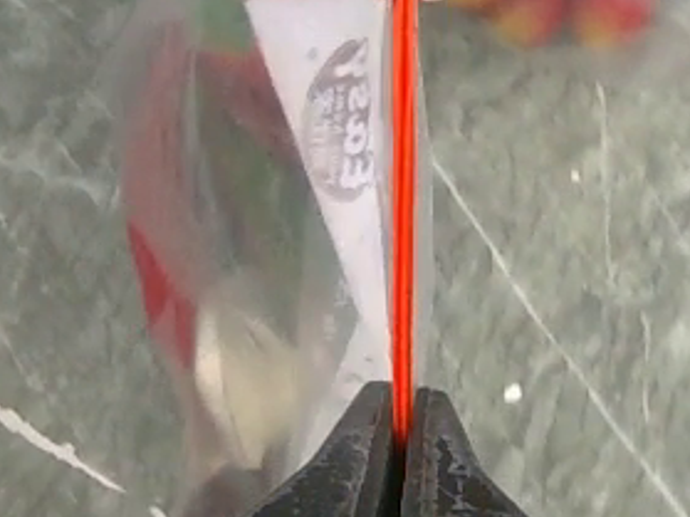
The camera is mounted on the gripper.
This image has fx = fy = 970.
(1) What depth does the camera see point (80, 397) at? I need it in cm.
Solution: 38.7 cm
(2) Tell me how far into the scene point (310, 498) sits, measured from the camera. I need it in cm.
Solution: 9.9 cm
(3) Quick check: how far is point (80, 397) from point (485, 58)? I need it in cm.
Solution: 21.9 cm
